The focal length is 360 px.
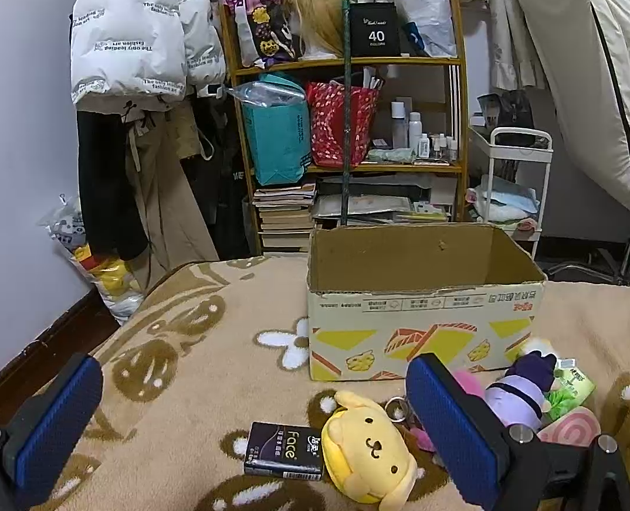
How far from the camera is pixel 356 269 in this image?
45.8 centimetres

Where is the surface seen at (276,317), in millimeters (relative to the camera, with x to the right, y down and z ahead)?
(-49, 80, 465)

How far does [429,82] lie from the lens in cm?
113.8

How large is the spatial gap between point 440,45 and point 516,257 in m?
0.781

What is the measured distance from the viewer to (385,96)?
3.952 ft

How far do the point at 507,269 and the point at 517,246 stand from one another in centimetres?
3.8

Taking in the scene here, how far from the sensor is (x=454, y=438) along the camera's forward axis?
3.14 inches

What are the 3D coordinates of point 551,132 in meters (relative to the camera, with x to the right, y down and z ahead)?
(0.926, -0.451, 1.109)

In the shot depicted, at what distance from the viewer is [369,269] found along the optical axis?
1.500 feet

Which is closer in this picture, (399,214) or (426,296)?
(426,296)

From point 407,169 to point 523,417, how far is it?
2.906ft

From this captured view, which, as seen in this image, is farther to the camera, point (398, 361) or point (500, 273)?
point (500, 273)

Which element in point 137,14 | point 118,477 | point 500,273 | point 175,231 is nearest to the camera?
point 118,477

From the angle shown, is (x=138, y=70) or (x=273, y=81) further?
(x=273, y=81)

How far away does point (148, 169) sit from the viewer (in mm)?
973

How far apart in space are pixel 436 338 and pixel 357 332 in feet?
0.260

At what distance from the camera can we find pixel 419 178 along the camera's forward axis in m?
1.124

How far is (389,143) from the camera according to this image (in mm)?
1182

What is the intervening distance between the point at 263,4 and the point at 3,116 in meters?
0.849

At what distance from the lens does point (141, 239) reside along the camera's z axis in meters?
1.037

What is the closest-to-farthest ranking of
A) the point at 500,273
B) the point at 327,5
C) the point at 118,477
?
the point at 118,477, the point at 500,273, the point at 327,5

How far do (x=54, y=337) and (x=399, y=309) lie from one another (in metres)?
1.194

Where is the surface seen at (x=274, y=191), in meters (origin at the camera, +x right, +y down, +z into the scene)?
(-0.122, -0.199, 1.104)
